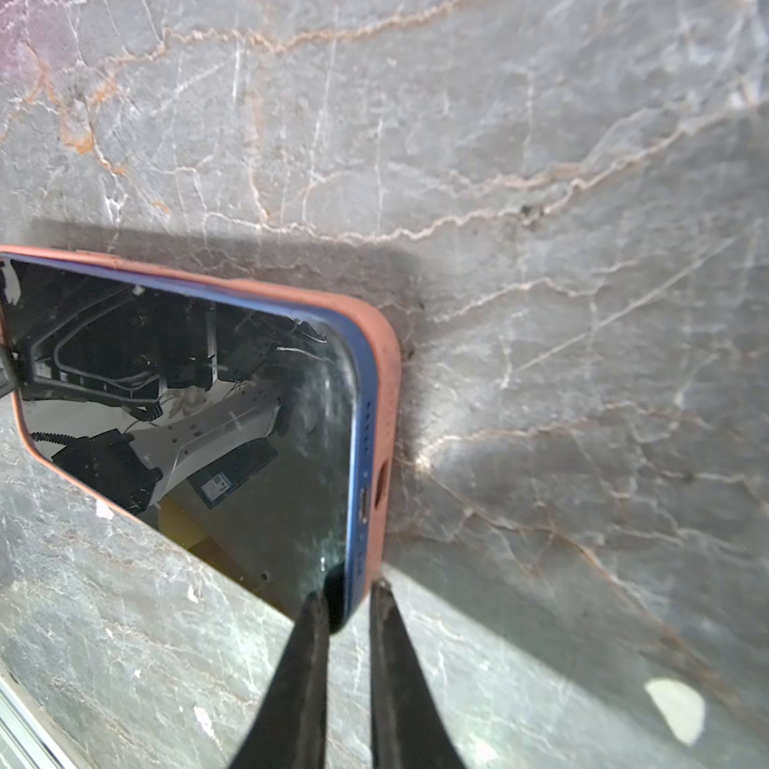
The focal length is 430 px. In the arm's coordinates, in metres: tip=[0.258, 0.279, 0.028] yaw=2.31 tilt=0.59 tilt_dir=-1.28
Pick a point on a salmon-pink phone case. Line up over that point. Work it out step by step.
Salmon-pink phone case: pixel (387, 380)
Spot straight below the gripper: (345, 612)
Gap right in the image ~ 0.005 m
Gap up in the image ~ 0.048 m
Image right, in the arm's axes = (cos(yaw), sin(yaw)) = (cos(2.31), sin(2.31)) = (-0.674, 0.739)
Image up, in the arm's axes = (-sin(yaw), cos(yaw)) = (-0.739, -0.674)
Move = gap right * image right + gap up * image up = 0.005 * (-0.674, 0.739) + 0.048 * (-0.739, -0.674) = (-0.039, -0.029) m
New position = tip + move = (0.258, 0.279) + (-0.039, -0.029) = (0.219, 0.250) m
Distance to move = sqrt((-0.039)**2 + (-0.029)**2) = 0.049 m
Lined up before the move (within 0.02 m)? 0.049 >= 0.02, so no
